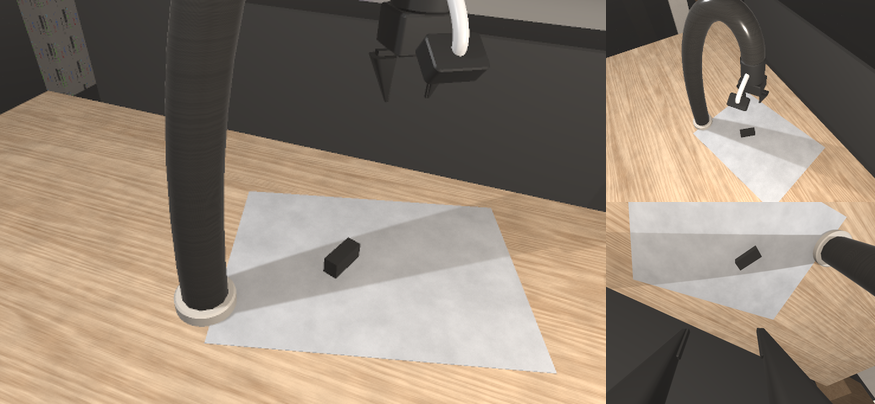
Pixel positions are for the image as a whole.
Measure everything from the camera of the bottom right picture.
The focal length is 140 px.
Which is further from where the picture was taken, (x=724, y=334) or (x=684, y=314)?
(x=724, y=334)

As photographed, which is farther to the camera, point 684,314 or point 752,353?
point 752,353

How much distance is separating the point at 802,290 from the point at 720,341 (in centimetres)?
55.4

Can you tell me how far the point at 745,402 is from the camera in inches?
25.33

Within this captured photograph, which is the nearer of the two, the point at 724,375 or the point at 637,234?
the point at 637,234

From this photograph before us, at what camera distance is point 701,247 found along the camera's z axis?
0.35m

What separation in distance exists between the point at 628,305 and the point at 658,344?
8.69 inches

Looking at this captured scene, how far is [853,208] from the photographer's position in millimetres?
314

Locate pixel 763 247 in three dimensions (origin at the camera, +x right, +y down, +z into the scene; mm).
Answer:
(60, -145, 357)

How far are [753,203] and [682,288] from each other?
0.972 feet

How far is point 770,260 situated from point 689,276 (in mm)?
237

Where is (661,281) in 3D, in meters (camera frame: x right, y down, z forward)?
(-0.236, -0.063, 0.403)

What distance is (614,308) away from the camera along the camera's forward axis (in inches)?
21.93

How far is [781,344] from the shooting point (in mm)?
603

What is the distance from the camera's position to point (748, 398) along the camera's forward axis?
0.67m

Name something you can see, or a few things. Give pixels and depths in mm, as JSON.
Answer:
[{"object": "block", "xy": [747, 258], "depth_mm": 342}]

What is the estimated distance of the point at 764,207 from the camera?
30.6 centimetres

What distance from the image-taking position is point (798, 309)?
0.49 metres
